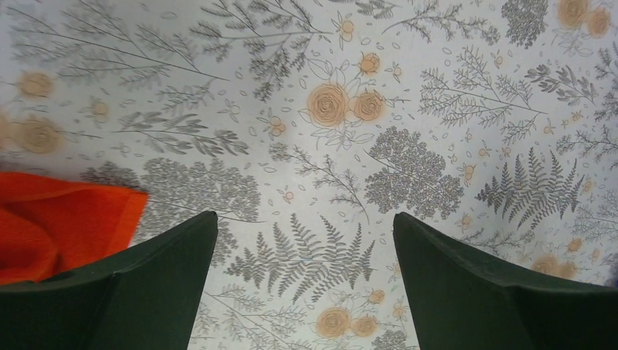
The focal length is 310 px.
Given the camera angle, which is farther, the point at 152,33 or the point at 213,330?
the point at 213,330

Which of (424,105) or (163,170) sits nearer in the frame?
(163,170)

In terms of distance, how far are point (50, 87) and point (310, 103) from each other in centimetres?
20.7

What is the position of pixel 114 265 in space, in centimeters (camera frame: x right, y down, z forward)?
(-5.3, 2.4, 8.3)

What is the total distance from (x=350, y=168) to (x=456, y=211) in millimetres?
142

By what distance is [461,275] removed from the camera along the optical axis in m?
0.084

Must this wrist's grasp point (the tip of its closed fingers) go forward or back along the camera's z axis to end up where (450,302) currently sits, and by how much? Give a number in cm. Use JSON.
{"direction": "back", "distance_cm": 5.8}

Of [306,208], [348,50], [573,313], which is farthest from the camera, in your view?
[306,208]

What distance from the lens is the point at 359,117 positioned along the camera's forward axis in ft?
0.995

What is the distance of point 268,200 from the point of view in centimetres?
30.1

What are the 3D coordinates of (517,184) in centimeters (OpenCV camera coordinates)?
(24.4, 0.8, 36.7)

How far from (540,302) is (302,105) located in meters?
0.253

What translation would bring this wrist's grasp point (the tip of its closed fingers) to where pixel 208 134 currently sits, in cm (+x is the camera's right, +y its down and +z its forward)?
(-8.7, -5.8, 12.5)

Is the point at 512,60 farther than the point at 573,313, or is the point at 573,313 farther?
the point at 512,60

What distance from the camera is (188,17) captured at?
0.823ft

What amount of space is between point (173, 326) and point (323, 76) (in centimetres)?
23.8

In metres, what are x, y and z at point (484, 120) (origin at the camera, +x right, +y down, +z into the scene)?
(0.189, -0.062, 0.336)

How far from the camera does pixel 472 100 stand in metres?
0.328

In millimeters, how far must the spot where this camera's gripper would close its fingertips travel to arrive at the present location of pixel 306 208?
163

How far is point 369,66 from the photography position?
0.294m

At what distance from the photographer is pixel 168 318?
0.100 m

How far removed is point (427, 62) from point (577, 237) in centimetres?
32.3

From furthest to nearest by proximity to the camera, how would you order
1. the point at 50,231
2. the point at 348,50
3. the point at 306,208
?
the point at 306,208
the point at 348,50
the point at 50,231

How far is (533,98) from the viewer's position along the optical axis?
345mm

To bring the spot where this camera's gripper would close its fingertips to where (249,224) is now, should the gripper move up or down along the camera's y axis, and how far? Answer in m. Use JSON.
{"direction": "down", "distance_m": 0.026}

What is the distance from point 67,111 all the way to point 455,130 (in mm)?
357

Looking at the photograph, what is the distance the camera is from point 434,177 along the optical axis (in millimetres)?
338
